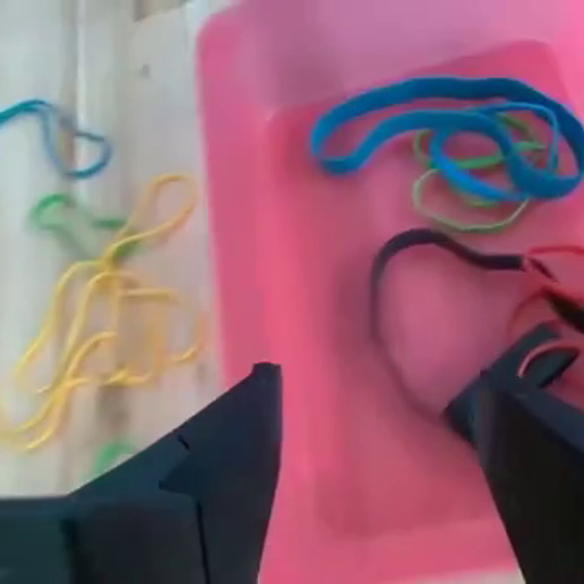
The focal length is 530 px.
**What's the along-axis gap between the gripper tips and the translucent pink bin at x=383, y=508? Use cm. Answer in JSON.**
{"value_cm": 7.9}

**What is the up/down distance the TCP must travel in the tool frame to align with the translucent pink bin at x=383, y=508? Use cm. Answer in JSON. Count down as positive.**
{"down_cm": 10.6}

